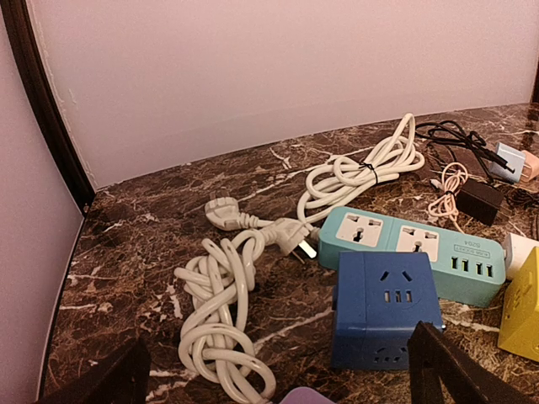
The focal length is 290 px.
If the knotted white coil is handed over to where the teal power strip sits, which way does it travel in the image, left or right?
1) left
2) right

2

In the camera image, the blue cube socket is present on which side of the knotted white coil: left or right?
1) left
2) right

2

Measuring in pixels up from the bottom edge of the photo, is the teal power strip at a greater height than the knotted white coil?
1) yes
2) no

1

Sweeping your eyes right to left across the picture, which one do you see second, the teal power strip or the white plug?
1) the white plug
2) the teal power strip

1

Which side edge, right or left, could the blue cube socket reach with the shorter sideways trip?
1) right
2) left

1

